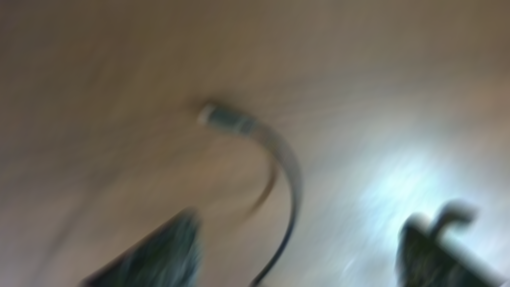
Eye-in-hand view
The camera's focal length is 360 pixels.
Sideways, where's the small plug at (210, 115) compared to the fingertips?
left: 9.3 centimetres

